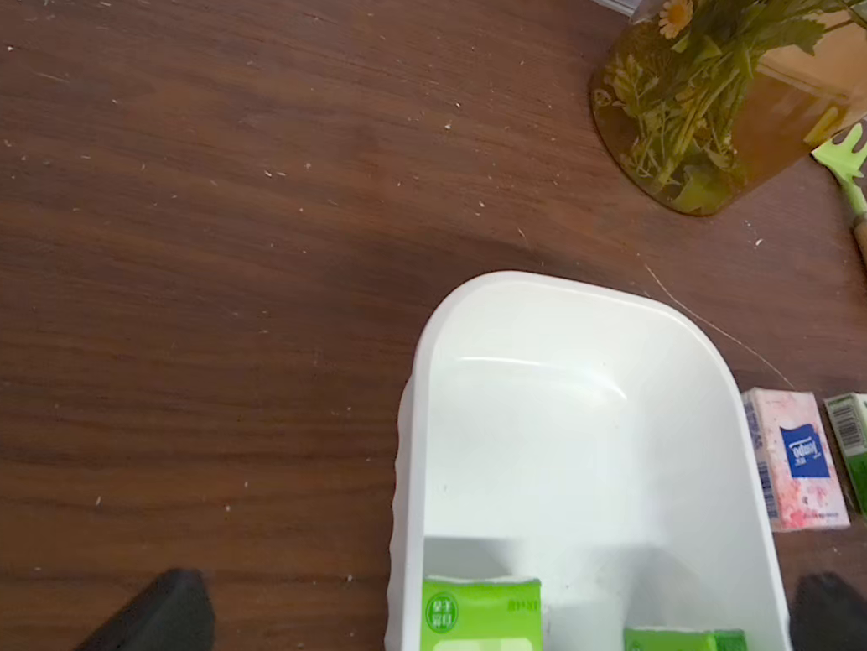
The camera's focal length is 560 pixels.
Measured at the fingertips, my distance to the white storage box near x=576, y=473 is 20.3cm.
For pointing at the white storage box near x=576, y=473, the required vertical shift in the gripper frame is down.
